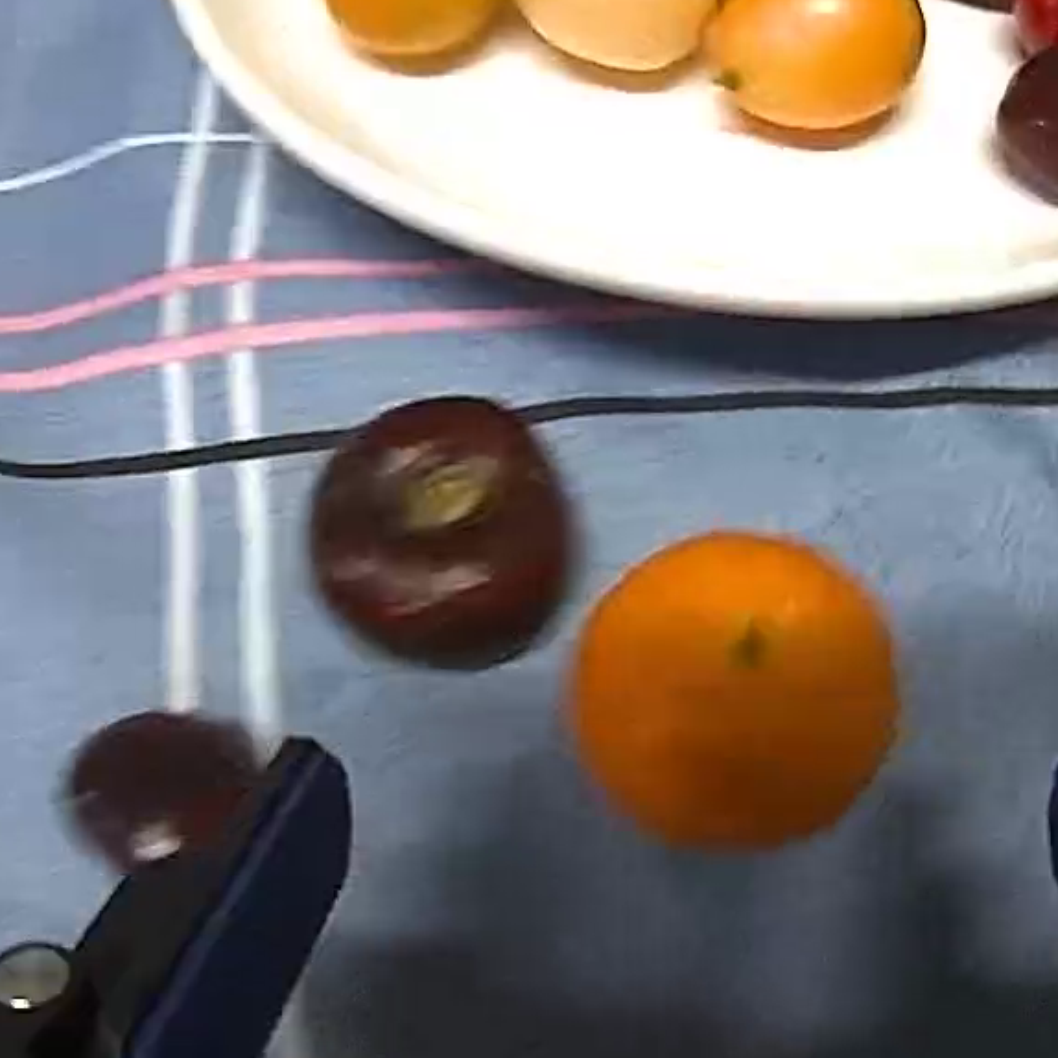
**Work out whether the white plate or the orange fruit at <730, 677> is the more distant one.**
The white plate

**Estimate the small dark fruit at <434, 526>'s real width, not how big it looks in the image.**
39 mm

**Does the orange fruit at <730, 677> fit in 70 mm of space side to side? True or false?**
True

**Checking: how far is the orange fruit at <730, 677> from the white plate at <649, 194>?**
99 mm

